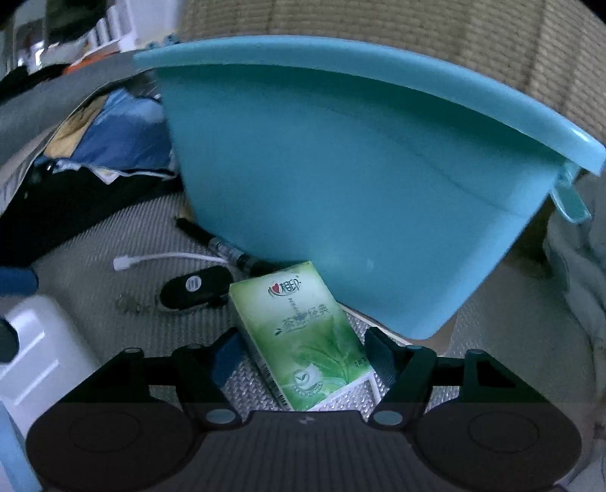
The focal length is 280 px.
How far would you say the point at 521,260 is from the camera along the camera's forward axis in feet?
0.779

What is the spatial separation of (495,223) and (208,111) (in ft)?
0.473

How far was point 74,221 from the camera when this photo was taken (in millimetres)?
206

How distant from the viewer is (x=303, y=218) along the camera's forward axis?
0.480ft

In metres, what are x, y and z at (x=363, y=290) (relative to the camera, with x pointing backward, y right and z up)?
(-0.160, 0.034, -0.013)

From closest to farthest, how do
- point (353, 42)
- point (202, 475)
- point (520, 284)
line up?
point (202, 475) < point (353, 42) < point (520, 284)

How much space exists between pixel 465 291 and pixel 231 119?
0.144 meters

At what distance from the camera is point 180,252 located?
8.11 inches

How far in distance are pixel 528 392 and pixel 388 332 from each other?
122 millimetres

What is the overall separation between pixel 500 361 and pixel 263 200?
0.194m

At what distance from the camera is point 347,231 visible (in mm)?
135

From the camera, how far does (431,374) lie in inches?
3.10

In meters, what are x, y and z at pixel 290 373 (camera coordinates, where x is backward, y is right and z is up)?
(-0.126, -0.006, -0.049)

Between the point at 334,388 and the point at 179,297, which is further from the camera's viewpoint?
the point at 179,297

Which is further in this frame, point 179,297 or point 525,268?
point 525,268

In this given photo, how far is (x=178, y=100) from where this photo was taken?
0.429 feet

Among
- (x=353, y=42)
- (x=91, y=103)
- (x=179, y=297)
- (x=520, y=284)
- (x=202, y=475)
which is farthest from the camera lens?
(x=91, y=103)

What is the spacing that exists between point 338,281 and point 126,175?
0.246 metres

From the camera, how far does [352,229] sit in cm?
13.2

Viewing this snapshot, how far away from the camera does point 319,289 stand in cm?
15.4

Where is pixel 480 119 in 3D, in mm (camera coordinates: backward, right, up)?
(-66, 55, 46)

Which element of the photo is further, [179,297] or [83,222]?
[83,222]

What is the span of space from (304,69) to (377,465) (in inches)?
4.63
